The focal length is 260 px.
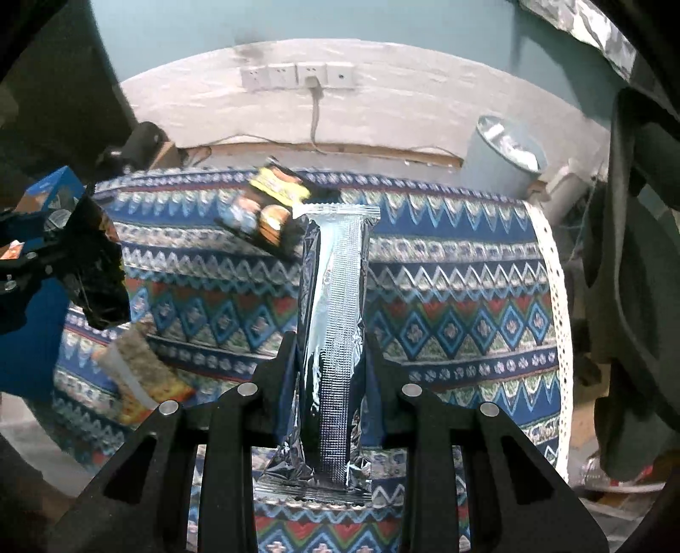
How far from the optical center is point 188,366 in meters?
0.21

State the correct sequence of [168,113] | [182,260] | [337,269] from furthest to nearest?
1. [168,113]
2. [182,260]
3. [337,269]

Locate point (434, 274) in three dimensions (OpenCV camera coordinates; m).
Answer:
(0.107, -0.001, 0.251)

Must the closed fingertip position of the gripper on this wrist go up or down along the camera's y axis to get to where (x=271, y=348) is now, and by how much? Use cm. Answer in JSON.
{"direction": "down", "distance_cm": 3.0}

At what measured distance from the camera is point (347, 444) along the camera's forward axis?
8.8 cm

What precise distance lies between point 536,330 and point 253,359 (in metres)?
0.28

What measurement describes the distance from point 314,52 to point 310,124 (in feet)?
0.87

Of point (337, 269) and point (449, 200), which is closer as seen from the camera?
point (337, 269)

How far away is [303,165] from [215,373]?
76.1 centimetres

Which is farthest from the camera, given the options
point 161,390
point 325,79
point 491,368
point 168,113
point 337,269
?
point 168,113

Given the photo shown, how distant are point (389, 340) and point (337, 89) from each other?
2.392 ft

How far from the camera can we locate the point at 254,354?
225mm

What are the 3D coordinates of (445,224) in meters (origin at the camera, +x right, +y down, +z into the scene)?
(0.127, -0.056, 0.263)

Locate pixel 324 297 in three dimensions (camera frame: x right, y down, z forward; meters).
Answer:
(-0.002, 0.009, 0.113)

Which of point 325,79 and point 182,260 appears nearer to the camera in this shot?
point 182,260

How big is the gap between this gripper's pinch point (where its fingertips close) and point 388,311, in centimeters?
12.6

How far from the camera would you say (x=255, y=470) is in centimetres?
17.0

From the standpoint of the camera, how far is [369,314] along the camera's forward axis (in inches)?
9.52

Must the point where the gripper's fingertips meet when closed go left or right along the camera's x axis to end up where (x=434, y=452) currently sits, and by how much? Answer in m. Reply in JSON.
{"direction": "right", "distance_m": 0.026}

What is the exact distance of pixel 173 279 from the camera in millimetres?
249

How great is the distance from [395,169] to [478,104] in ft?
1.21

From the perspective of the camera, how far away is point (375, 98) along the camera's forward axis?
645 millimetres

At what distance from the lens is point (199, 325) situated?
0.23 m

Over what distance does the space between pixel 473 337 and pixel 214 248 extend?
0.28 meters

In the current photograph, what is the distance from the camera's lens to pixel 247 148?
0.85 meters

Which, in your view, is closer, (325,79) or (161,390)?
(161,390)

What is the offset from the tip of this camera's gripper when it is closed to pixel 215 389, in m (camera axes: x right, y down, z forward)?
(-0.104, 0.067, 0.078)
